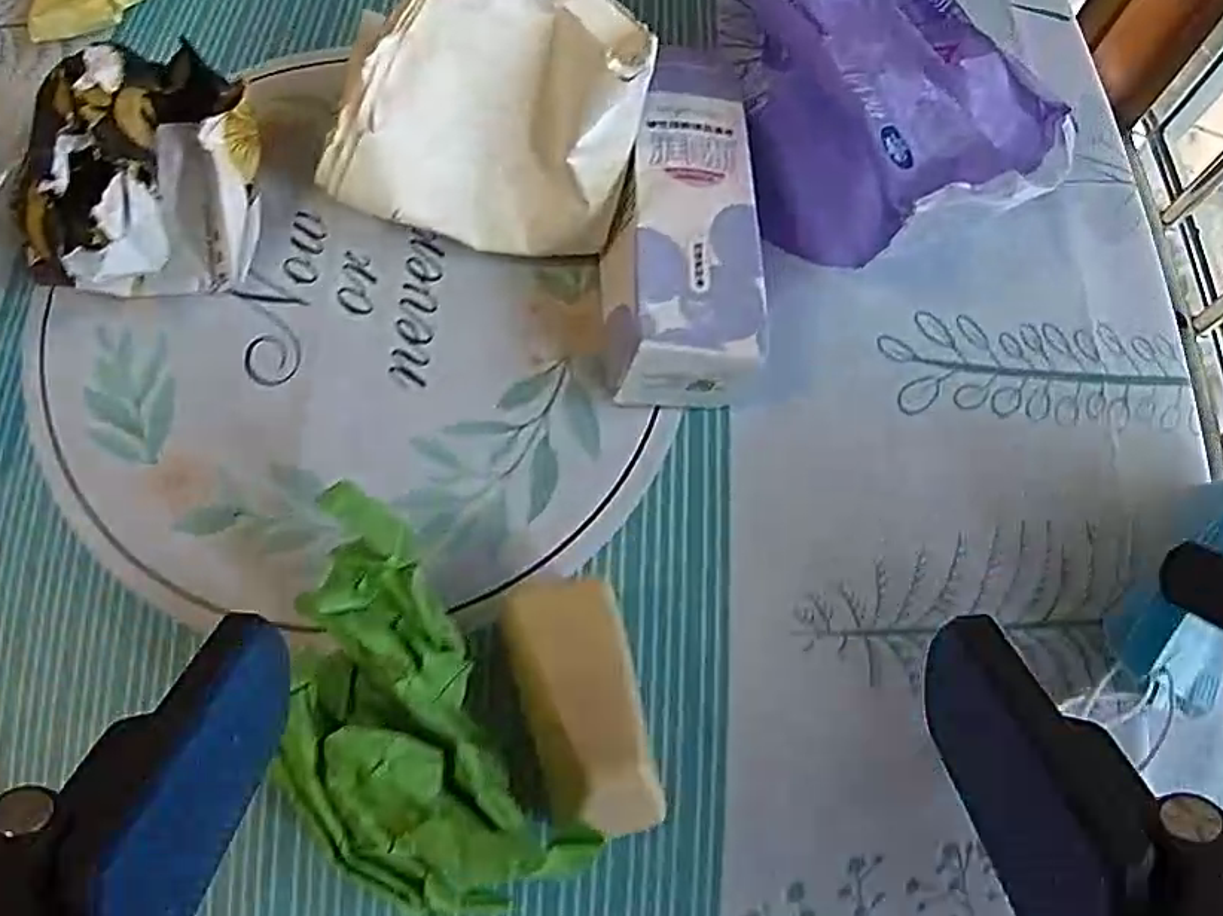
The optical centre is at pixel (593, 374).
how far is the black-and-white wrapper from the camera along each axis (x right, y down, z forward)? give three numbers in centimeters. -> (-12.2, -5.4, 22.1)
